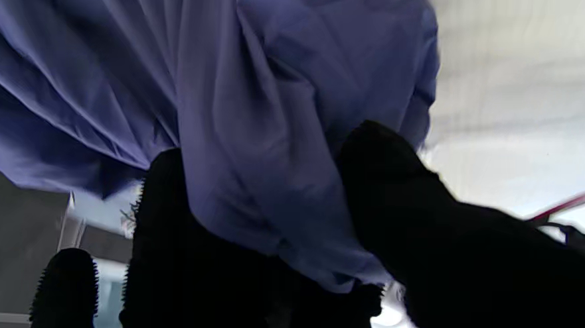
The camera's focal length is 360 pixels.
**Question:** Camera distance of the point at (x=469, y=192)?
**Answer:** 54.5 centimeters

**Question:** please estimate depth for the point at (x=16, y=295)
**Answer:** 43.3 centimeters

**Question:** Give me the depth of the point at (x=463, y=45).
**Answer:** 25.9 centimeters

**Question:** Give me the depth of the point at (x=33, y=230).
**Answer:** 46.4 centimeters

